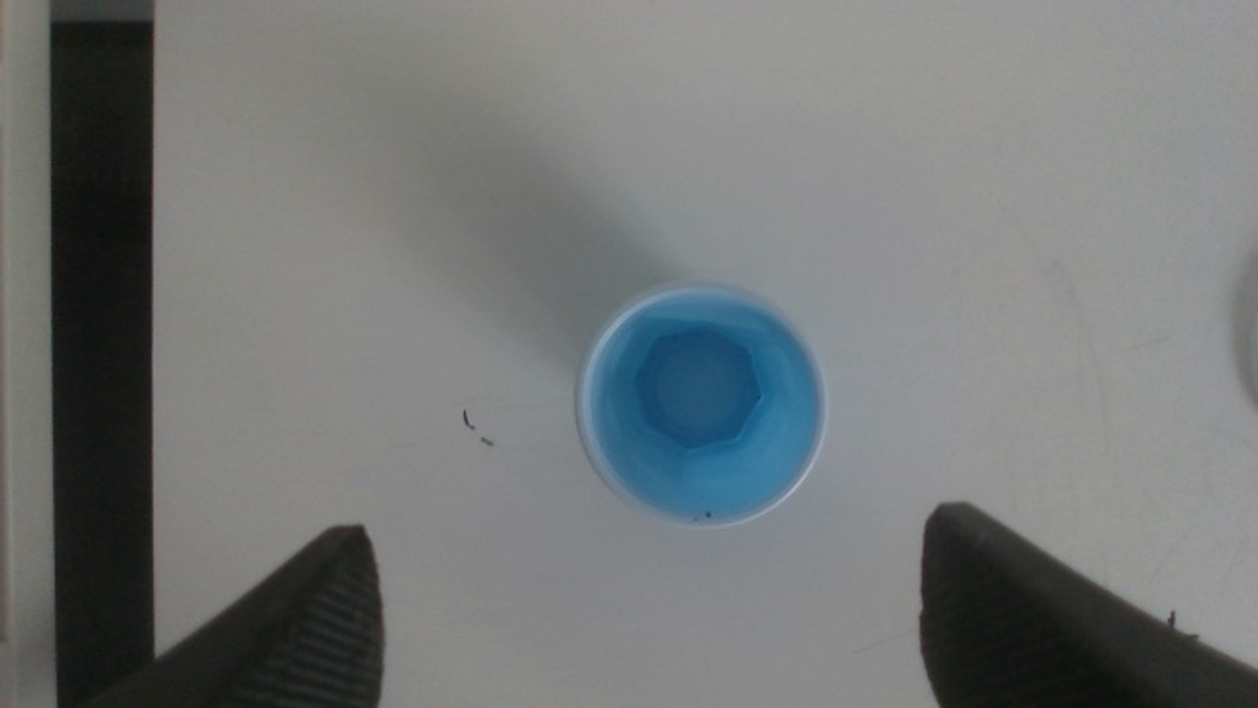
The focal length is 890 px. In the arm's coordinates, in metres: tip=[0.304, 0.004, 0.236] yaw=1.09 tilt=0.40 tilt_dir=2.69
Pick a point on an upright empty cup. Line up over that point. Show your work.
Upright empty cup: at (700, 406)
Spot straight below the gripper: (652, 456)
Offset right in the image ≈ 0.018 m
Offset up in the image ≈ 0.019 m
Image right, in the arm's axes = (cos(yaw), sin(yaw)) = (cos(1.09), sin(1.09)) = (0.462, 0.887)
Image up, in the arm's axes = (-sin(yaw), cos(yaw)) = (-0.887, 0.462)
Move = offset right · image right + offset up · image up = 0.018 · (0.462, 0.887) + 0.019 · (-0.887, 0.462) = (-0.009, 0.025) m
Goal = tip + move = (0.304, 0.004) + (-0.009, 0.025) = (0.295, 0.029) m
Length of the move = √((-0.009)² + 0.025²) = 0.027 m
Lined up before moving (within 0.02 m)? 0.027 ≥ 0.02, so no
